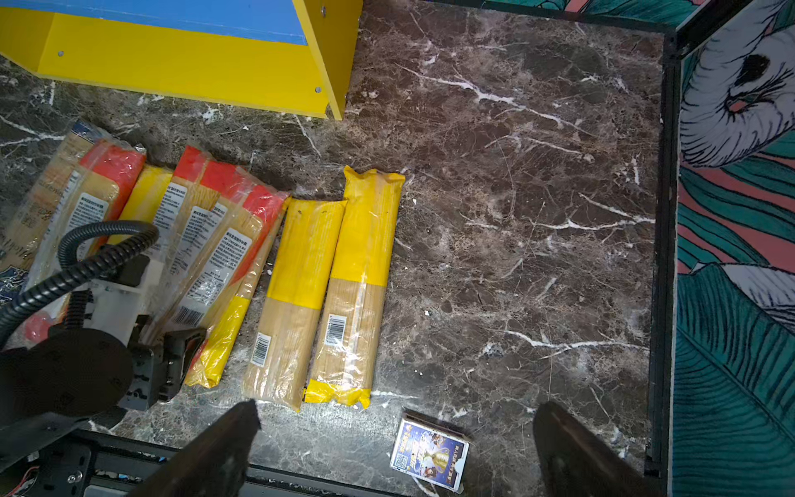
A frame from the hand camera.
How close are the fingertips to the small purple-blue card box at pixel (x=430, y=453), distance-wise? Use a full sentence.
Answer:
From the end effector fingertips to the small purple-blue card box at pixel (x=430, y=453) it is 13.2 inches.
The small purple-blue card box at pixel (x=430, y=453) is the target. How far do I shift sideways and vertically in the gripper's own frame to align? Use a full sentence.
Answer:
To line the gripper up with the small purple-blue card box at pixel (x=430, y=453) in its own frame, it should move 1.9 inches to the right and 11.5 inches down.
